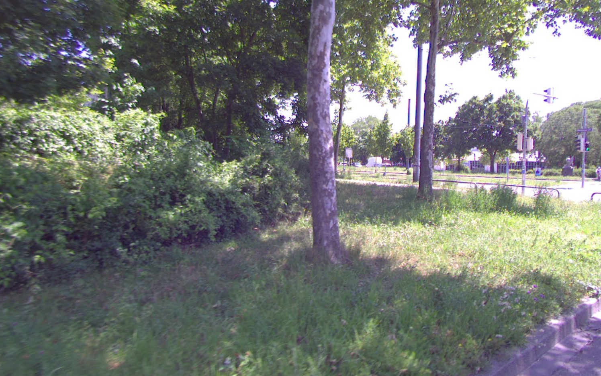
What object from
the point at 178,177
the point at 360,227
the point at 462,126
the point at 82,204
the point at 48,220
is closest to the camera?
the point at 48,220

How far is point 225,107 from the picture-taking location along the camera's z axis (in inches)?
664

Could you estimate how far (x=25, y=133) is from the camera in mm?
8404

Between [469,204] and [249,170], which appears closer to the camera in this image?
[249,170]

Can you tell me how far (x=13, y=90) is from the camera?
4.39 meters

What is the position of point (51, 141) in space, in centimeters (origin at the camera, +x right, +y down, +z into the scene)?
(-528, -96, 870)

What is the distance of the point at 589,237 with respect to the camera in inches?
248

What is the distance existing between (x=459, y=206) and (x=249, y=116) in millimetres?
9432

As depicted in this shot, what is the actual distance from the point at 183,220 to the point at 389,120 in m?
36.6

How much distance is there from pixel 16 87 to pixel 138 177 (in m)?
1.86

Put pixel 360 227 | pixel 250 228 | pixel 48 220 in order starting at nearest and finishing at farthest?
pixel 48 220, pixel 250 228, pixel 360 227

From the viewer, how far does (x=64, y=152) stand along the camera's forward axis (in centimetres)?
898

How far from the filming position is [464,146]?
198ft

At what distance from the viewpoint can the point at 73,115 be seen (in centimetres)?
971

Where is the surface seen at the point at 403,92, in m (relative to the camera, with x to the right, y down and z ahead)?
(7.58, -6.77, 28.71)

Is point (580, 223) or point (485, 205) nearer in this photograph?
point (580, 223)

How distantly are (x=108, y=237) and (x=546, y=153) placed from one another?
284ft

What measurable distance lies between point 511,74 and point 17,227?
15.3 meters

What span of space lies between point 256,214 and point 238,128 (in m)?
11.6

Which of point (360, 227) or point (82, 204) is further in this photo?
point (360, 227)

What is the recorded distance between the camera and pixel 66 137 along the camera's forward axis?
9.11m

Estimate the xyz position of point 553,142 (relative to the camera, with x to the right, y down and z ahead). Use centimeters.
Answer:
(4847, -833, 7368)

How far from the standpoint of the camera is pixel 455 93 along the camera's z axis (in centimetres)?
1268
